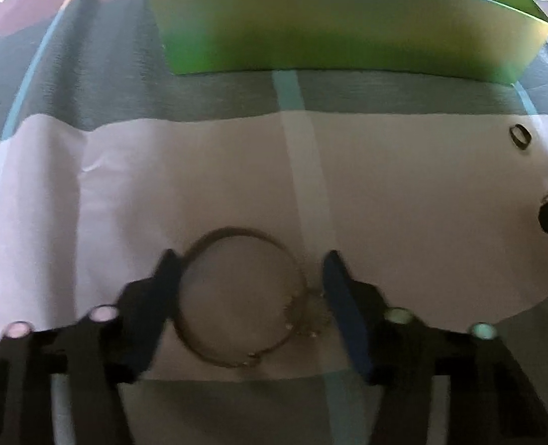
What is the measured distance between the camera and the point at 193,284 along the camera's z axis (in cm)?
13.2

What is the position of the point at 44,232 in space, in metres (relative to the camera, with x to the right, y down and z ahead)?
(-0.120, 0.010, 0.131)

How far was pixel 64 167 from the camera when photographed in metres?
0.142

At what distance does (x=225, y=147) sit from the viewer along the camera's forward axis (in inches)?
6.11

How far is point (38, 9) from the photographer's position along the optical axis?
200mm

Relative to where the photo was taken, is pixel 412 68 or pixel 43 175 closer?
pixel 43 175

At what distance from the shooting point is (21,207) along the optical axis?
13.4cm

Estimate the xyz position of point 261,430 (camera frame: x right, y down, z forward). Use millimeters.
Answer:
(-3, 91, 112)

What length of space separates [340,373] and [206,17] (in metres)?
0.183

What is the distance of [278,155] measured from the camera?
0.155 metres

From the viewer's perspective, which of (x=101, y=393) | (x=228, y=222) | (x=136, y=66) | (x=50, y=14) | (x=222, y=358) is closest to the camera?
(x=101, y=393)

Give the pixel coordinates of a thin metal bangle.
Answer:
(243, 298)

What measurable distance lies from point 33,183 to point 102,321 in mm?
125

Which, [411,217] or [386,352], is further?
[411,217]

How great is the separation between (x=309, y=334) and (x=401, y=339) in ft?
0.198

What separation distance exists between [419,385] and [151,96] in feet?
0.613

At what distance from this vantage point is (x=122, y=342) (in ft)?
0.228

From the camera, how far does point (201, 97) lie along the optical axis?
16.5cm
